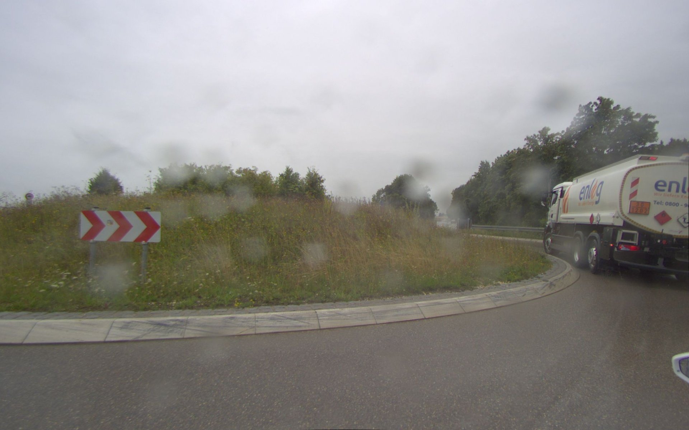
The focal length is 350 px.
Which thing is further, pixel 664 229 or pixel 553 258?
pixel 553 258

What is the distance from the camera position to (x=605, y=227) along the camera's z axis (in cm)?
885

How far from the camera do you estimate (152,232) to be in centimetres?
594

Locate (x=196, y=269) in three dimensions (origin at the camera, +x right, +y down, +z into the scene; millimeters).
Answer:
(-2567, 852, 6032)

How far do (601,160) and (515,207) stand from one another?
1623 inches

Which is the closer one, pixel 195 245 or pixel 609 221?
pixel 195 245

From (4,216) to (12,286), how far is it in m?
5.41

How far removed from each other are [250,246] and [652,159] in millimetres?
9581

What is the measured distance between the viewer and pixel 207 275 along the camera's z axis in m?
6.11

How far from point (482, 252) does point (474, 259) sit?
4.48ft

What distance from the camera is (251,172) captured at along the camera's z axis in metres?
14.4

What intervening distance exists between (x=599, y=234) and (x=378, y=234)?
18.4ft

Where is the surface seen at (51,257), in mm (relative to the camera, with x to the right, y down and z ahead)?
(-5030, 648, 6000)

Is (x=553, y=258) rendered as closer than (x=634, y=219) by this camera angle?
No

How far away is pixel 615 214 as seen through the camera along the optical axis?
847 centimetres

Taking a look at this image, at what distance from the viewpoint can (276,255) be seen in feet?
24.7

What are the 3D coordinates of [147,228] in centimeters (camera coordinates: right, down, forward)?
(-336, 17, 594)

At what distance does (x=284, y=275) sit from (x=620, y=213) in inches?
328

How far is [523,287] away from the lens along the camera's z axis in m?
6.61

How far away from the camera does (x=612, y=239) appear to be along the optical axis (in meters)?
8.71

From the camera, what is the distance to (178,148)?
6.12 m

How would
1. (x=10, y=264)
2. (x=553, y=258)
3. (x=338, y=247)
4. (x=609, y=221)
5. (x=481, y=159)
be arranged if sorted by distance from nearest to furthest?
(x=10, y=264) < (x=338, y=247) < (x=609, y=221) < (x=553, y=258) < (x=481, y=159)

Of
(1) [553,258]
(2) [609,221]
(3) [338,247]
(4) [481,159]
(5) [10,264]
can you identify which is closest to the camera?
(5) [10,264]
